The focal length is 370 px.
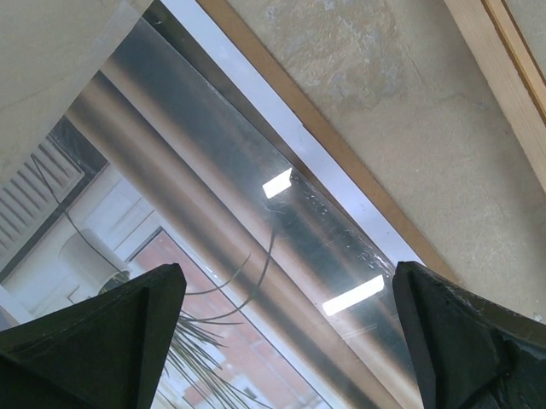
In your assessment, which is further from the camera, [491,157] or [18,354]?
[491,157]

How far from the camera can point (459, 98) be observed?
0.706 ft

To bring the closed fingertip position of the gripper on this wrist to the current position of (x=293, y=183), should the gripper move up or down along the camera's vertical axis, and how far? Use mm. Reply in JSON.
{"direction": "up", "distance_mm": 41}

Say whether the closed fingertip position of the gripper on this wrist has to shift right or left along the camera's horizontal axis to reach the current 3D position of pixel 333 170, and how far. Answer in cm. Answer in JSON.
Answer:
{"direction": "right", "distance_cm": 3.4}

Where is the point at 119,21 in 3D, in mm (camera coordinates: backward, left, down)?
(-256, 102, -123)

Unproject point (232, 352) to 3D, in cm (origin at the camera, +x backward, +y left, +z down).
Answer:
(-29.4, 3.2, 11.8)

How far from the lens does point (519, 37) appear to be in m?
0.199

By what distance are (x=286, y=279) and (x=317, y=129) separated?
0.109 meters

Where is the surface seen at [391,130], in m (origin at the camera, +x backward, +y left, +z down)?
(-0.229, -0.076, -0.047)

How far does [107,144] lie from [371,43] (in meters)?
0.195

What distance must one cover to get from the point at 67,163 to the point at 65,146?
12 millimetres

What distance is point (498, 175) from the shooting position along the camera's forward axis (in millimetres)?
219

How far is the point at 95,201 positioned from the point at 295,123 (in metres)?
0.165

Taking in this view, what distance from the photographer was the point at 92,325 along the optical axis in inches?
3.56

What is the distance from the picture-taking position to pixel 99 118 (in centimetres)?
27.3

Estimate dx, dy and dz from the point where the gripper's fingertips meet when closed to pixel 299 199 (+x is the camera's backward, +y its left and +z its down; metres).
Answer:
(-0.103, -0.012, -0.030)

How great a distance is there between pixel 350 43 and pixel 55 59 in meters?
0.207

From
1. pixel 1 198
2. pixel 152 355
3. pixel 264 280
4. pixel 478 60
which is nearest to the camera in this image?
pixel 152 355

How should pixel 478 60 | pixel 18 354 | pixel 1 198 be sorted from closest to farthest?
pixel 18 354 → pixel 478 60 → pixel 1 198

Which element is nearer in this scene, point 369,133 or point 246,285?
point 369,133

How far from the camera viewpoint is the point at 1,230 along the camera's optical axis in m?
0.319

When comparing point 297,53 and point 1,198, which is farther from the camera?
point 1,198

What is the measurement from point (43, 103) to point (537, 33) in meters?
0.334

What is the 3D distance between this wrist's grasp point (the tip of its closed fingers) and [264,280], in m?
0.128

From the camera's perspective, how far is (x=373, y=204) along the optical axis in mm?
241

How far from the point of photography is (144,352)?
11.6 centimetres

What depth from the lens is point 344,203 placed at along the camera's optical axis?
0.245 metres
